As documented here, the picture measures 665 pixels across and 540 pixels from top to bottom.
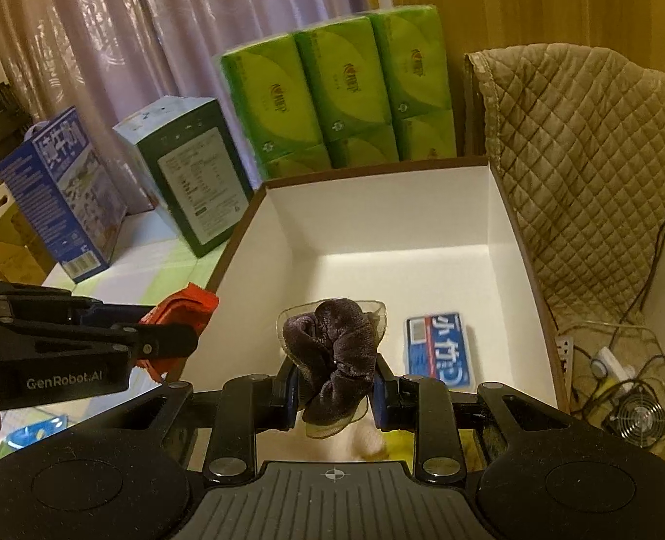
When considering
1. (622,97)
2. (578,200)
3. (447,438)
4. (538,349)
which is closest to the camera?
(447,438)

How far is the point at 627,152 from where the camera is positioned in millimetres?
425

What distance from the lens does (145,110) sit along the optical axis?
559mm

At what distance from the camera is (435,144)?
43.4cm

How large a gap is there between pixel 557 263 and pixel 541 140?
9.54 inches

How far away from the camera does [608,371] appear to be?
1.638 ft

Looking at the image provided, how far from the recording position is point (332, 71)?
0.352 meters

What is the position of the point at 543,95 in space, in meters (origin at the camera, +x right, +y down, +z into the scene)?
(0.299, -0.249, 0.415)

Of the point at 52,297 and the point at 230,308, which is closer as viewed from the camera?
the point at 52,297

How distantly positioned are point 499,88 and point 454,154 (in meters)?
0.116

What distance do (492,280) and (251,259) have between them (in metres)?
0.255

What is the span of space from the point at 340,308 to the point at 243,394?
0.052 m

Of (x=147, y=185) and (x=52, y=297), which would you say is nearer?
(x=52, y=297)

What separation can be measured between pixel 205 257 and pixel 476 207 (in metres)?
0.385

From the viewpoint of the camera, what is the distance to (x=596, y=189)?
0.479 m

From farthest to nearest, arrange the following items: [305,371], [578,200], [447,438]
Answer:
[578,200]
[305,371]
[447,438]

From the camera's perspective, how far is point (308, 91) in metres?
0.364

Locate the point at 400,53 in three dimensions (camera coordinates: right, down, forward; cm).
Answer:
(7.6, -24.2, 35.3)

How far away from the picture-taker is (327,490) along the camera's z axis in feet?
0.171

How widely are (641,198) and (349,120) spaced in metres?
0.523

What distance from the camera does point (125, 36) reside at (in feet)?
3.586

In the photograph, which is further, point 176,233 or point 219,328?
point 176,233

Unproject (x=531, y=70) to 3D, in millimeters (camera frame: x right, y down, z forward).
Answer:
(271, -275, 392)
